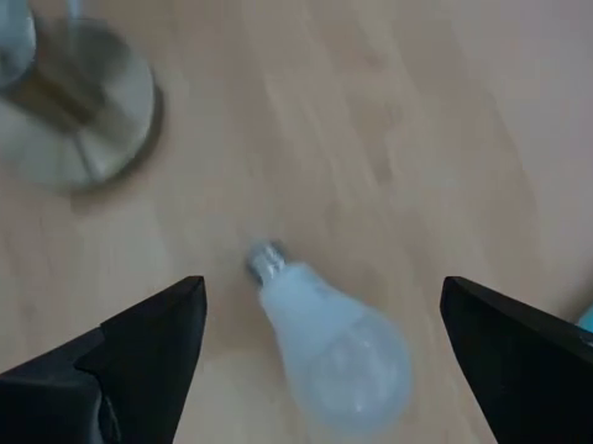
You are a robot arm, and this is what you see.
Query: Which lies at a shorter distance from the camera: pixel (334, 45) or pixel (307, 300)?
Result: pixel (307, 300)
Query: If you measured straight from pixel (307, 300) to pixel (400, 370) with a ruler, what would you get, in centimetres? Number only.
Result: 5.1
Query: I want to know how far pixel (205, 72) is from the camera. Measure in centimetres. Number only.
Result: 24.0
Query: I need the actual distance from pixel (575, 132) to pixel (394, 313), not the on-screen one. Measure in centimetres. Number only.
Result: 15.8
Query: In the actual world, pixel (334, 45) is how far from pixel (110, 358), in centimetres? Number only.
Result: 23.2
